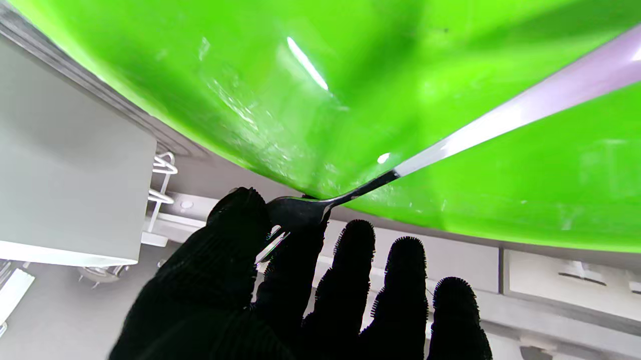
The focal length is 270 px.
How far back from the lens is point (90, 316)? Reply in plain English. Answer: The depth of point (90, 316) is 17.9 in.
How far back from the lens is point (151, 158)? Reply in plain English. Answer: The depth of point (151, 158) is 7.6 in.
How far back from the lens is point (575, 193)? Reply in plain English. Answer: The depth of point (575, 193) is 3.5 in.
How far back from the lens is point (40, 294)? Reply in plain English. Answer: The depth of point (40, 294) is 20.5 in.
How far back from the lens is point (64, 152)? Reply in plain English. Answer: The depth of point (64, 152) is 5.5 in.
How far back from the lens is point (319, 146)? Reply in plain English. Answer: The depth of point (319, 146) is 4.0 in.
